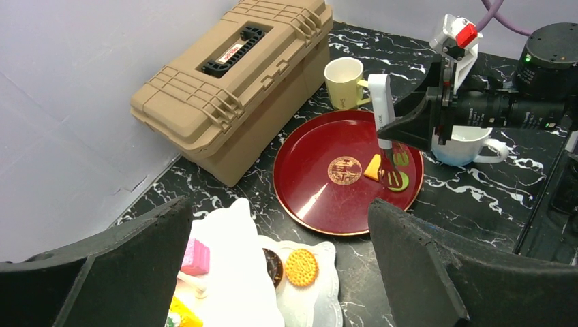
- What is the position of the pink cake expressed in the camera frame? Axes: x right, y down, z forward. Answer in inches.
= (-3.4, 3.5, 11.7)
